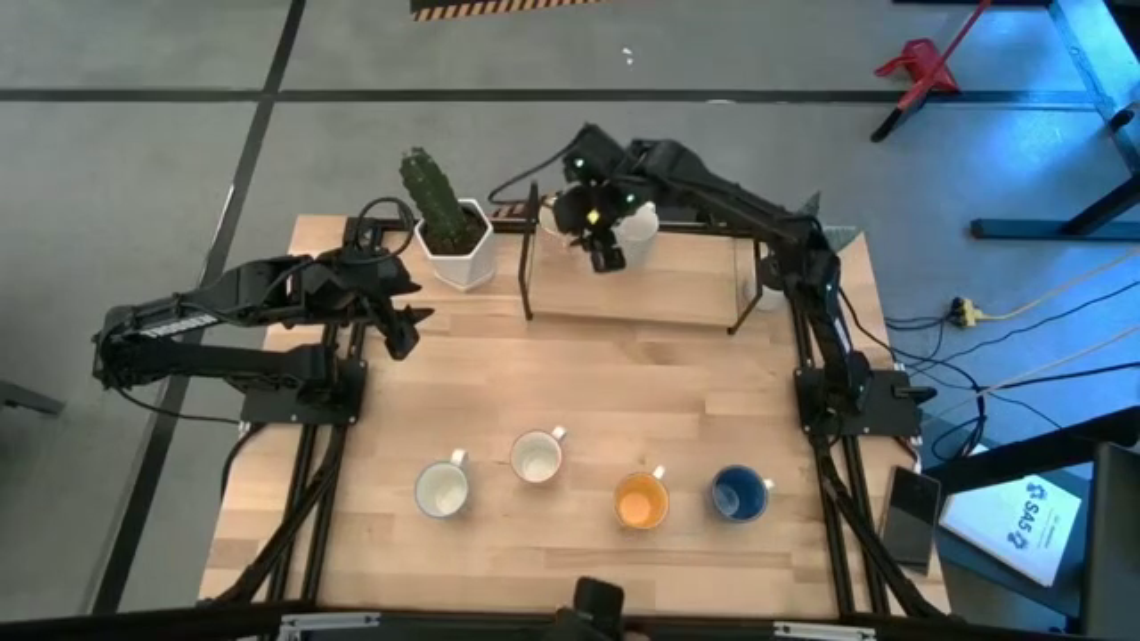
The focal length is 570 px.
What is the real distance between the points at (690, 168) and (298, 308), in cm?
51.4
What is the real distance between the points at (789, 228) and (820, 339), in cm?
23.0
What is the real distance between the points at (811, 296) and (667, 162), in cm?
25.8
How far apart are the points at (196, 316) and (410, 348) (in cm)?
25.7
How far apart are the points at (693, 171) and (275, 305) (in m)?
0.543
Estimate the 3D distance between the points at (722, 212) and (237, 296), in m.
0.601
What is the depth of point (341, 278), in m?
0.674
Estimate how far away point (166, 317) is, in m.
0.686
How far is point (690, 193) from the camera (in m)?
0.718
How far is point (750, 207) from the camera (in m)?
0.717
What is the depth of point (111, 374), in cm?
72.7
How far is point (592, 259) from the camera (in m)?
0.861
